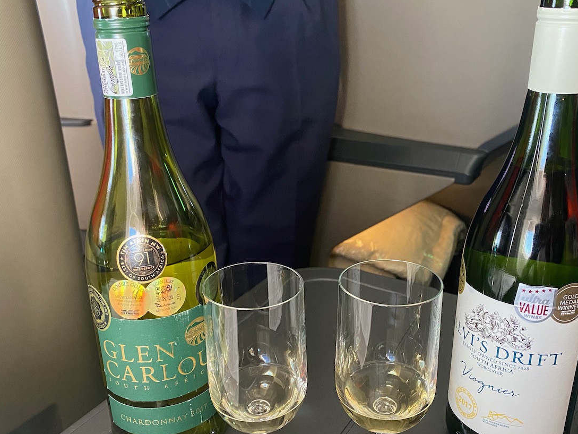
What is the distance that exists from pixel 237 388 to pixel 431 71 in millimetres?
590

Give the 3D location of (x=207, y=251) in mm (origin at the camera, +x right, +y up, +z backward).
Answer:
(-64, -27, -469)

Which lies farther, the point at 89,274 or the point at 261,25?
the point at 261,25

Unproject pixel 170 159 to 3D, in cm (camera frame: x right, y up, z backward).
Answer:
(-9, 4, -46)

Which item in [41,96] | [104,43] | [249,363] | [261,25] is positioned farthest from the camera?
[261,25]

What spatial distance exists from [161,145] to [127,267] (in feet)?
0.31

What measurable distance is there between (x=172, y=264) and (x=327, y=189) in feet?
1.94

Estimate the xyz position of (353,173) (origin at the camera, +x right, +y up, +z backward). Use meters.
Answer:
(0.10, 0.07, -0.95)

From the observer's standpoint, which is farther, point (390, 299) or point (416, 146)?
point (416, 146)

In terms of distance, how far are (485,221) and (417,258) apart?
0.53 m

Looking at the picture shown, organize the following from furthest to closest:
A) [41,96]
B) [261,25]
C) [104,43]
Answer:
[261,25] > [41,96] > [104,43]

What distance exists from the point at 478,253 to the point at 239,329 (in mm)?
188

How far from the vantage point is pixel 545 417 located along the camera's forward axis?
0.40m

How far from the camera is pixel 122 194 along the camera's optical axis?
0.45 meters

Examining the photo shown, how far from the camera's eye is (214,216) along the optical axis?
927 millimetres

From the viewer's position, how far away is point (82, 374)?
64 cm

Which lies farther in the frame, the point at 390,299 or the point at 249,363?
the point at 390,299

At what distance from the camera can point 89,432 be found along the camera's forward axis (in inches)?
19.2

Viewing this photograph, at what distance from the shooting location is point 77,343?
63 cm

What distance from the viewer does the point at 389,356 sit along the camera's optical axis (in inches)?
16.8

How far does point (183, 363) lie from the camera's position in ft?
1.41

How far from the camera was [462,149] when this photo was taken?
85 cm

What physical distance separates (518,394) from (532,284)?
8cm
